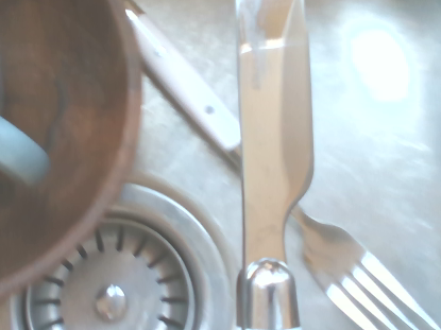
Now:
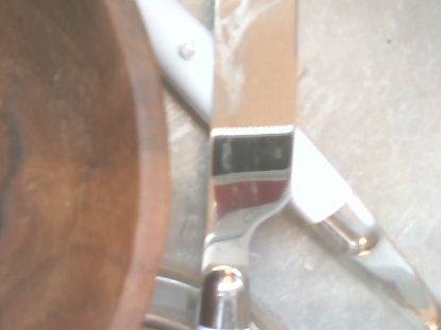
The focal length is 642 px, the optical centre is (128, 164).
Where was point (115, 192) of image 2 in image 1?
[115, 117]
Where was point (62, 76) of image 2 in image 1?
[90, 61]
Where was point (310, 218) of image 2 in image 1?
[224, 148]
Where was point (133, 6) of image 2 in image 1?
[128, 20]
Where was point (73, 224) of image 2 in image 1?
[91, 141]
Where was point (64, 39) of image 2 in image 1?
[92, 40]
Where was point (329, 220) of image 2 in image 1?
[235, 150]
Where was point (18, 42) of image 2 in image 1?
[67, 43]
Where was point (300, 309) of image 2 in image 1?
[219, 205]
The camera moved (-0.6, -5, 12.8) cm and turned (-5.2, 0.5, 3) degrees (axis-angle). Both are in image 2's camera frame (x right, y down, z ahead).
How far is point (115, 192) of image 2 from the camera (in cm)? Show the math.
Match in image 1: (115, 117)
Lens distortion: small
Corrected for the turn = (115, 117) rotated by (5.2, -0.5, -3) degrees = (105, 59)
Shift in y = 59 - 192 = -133 px
Pixels from centre = 59 - 164 = -105 px
Depth = (focal length * move down - pixels from centre * move ahead) / shift = (642 * (-5) - (-105) * 12.8) / (-133) = (-3210 - (-1344)) / (-133) = -1866 / (-133) = 14.0 cm
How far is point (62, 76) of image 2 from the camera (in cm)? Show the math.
Match in image 1: (90, 61)
Lens distortion: small
Corrected for the turn = (90, 61) rotated by (5.2, -0.5, -3) degrees = (77, 2)
Shift in y = 2 - 76 = -74 px
Pixels from centre = 2 - 164 = -162 px
Depth = (focal length * move down - pixels from centre * move ahead) / shift = (642 * (-5) - (-162) * 12.8) / (-74) = (-3210 - (-2073.6)) / (-74) = -1136.4 / (-74) = 15.4 cm
